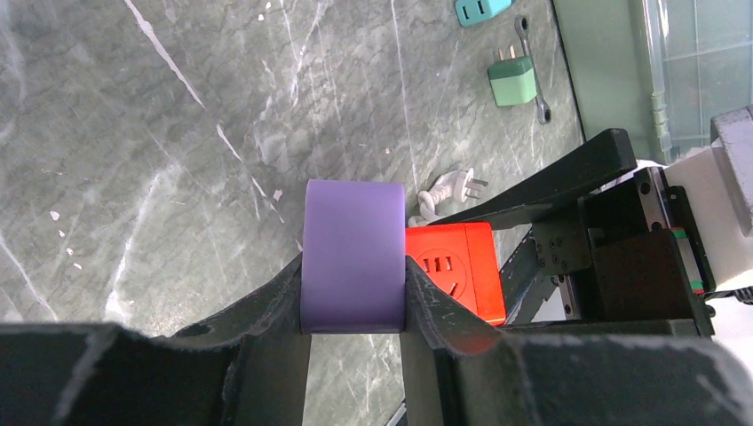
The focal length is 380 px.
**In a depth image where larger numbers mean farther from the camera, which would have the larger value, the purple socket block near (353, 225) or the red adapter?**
the red adapter

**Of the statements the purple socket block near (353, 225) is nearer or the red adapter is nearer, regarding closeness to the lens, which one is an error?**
the red adapter is nearer

